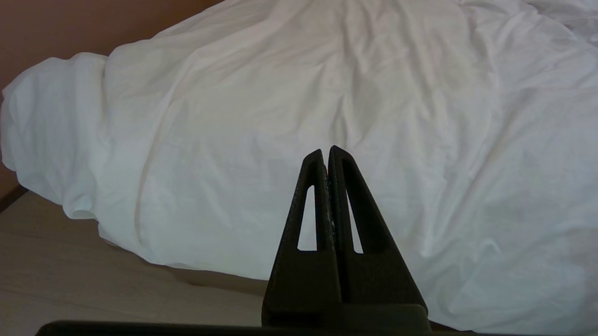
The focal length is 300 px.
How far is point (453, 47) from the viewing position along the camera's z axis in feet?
2.52

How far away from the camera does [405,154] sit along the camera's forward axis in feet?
1.49

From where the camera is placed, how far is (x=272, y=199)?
477 millimetres

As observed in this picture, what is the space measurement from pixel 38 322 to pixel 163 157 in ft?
2.71

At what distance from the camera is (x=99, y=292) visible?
3.113ft

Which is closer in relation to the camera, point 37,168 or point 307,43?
point 37,168

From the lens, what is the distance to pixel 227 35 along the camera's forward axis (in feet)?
2.69

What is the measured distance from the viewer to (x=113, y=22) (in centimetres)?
169.1

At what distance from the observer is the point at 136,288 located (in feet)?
3.12

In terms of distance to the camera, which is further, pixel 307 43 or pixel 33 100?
pixel 307 43

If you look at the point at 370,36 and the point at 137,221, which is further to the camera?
the point at 370,36

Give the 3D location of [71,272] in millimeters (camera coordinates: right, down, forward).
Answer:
(-764, 338, 1003)

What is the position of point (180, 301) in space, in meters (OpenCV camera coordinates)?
(-0.362, 0.394, 0.914)

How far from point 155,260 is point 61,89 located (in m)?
0.34

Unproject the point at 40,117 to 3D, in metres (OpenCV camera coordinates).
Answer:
(-0.434, -0.090, 0.503)

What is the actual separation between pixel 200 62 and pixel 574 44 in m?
0.90

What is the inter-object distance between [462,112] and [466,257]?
0.24m

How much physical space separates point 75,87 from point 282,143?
0.37m

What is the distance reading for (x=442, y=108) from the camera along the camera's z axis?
1.666ft

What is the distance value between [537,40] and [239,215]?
90.4cm

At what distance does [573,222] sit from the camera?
0.39m
